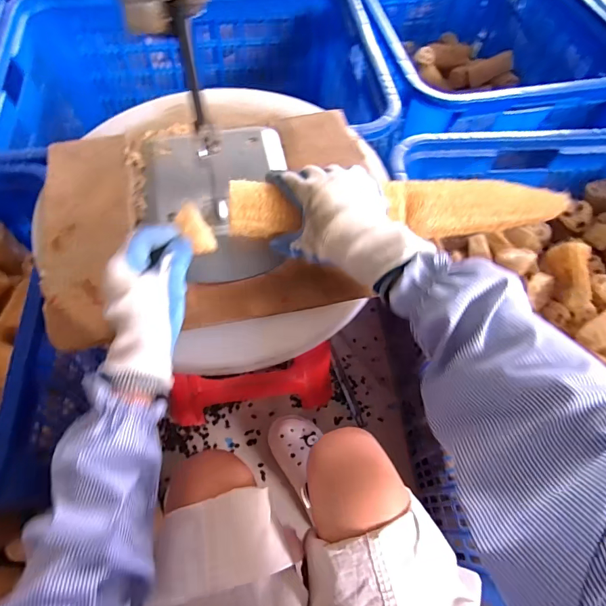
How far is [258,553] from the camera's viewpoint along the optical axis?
1.184 ft

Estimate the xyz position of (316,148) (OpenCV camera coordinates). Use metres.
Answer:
(0.017, -0.215, 0.568)

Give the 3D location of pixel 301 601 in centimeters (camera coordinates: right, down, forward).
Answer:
(-0.2, 30.6, 39.0)

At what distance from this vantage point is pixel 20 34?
900mm

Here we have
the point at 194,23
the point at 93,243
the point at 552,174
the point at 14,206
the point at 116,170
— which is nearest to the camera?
the point at 93,243

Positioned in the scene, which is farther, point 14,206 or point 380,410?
point 380,410

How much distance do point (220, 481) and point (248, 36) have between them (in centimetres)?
119.8

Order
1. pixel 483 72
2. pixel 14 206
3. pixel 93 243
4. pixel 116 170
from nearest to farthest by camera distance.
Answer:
pixel 93 243 < pixel 116 170 < pixel 14 206 < pixel 483 72

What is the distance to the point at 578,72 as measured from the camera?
1.150 metres

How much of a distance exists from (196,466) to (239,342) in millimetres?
140

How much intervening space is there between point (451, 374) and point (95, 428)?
293 mm

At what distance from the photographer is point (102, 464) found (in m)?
0.302

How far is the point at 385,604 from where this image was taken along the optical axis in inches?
13.40

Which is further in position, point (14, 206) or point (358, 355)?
point (358, 355)

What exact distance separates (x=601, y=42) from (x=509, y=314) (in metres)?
1.160

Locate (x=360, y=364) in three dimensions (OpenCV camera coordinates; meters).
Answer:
(0.138, 0.153, 0.965)

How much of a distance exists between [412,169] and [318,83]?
590mm

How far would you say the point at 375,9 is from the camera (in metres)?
0.988

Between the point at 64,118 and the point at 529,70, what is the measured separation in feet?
4.556

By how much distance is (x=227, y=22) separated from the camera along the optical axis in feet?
3.668

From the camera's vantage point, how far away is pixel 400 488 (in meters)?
0.390

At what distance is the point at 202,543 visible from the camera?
34.6 centimetres

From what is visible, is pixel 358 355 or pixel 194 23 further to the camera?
pixel 194 23
